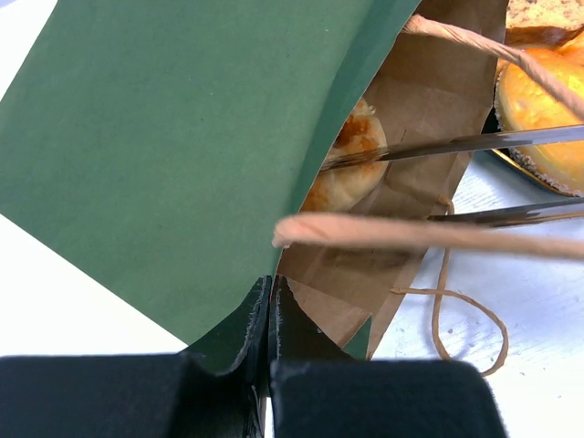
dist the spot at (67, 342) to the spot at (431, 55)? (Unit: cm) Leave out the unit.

35

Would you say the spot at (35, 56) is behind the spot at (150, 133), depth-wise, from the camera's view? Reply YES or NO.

YES

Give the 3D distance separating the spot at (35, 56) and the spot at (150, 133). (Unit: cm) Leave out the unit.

11

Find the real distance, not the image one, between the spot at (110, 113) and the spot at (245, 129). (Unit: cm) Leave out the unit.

9

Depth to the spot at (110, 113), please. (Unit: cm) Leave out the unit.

20

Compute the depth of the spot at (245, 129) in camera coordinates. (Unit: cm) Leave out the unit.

18

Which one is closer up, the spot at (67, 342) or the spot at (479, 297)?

spot at (479, 297)

